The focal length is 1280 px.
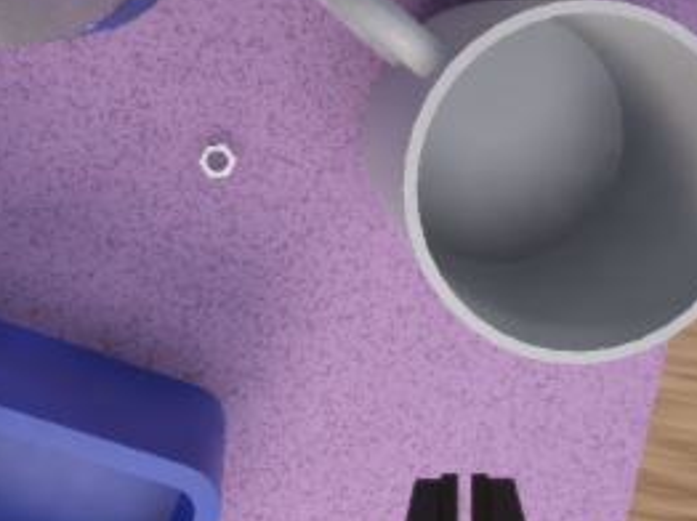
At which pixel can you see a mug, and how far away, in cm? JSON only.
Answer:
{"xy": [557, 166], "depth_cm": 40.9}

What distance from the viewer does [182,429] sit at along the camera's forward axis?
1.226ft

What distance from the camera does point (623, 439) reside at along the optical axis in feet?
1.424

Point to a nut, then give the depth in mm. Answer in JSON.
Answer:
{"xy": [208, 168], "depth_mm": 400}

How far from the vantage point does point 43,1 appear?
9.84 inches

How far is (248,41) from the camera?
0.399 meters

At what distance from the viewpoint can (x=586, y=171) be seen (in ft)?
1.347

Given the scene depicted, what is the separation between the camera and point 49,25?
0.260m

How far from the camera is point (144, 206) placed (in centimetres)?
40.6
